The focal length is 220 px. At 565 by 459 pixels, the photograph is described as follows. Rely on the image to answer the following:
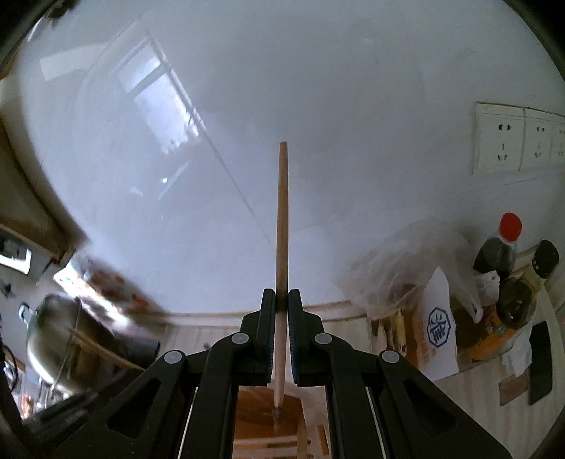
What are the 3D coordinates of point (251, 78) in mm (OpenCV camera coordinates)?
(-24, -128, 135)

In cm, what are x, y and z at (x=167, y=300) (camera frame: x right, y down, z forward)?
(-26.0, 13.7, 43.4)

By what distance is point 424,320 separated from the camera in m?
0.193

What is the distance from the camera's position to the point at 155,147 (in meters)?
0.181

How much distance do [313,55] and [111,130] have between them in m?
0.217

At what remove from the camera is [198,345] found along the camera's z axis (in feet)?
1.469

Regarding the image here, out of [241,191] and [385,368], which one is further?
[241,191]

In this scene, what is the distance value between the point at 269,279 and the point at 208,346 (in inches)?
10.36

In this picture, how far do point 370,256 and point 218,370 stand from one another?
9.55 inches

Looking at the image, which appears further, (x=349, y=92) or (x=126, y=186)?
(x=126, y=186)

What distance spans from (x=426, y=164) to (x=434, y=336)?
17.7 centimetres

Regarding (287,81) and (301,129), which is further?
(301,129)

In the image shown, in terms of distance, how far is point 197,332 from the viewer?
1.570 feet

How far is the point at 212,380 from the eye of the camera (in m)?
0.057

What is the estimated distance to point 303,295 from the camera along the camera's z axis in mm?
351

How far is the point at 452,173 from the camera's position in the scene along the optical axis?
0.546ft

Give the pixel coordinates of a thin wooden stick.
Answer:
(283,212)

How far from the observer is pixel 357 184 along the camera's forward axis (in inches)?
7.79

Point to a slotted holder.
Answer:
(269,441)
